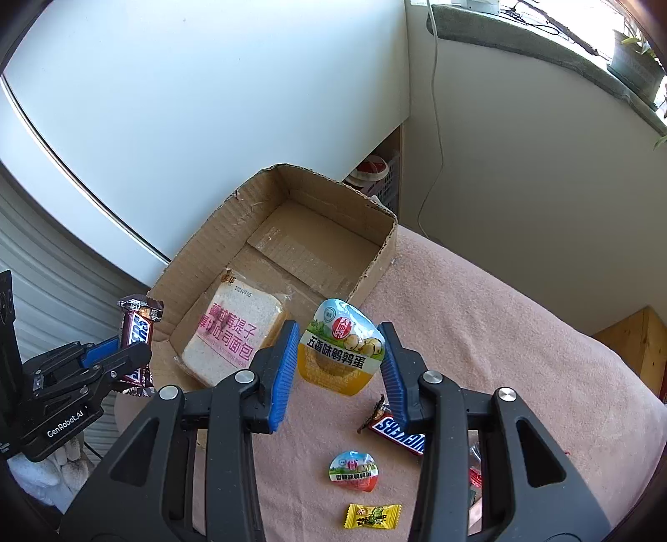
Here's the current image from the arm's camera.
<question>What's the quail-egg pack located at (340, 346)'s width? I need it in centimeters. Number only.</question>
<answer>3.6</answer>
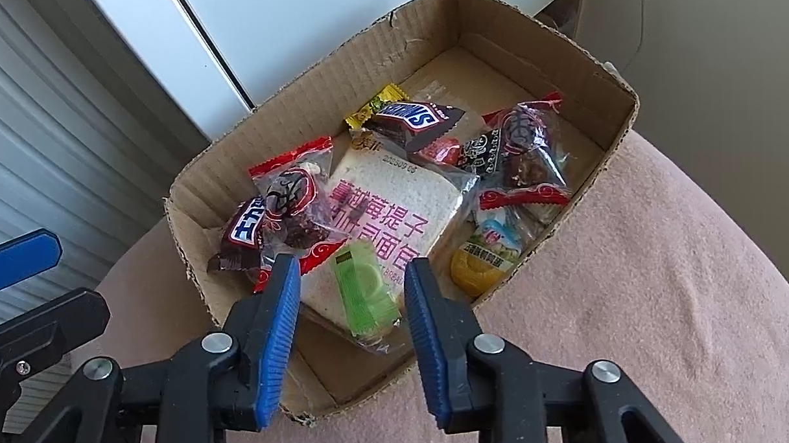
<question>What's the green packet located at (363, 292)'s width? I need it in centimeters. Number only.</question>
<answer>2.3</answer>
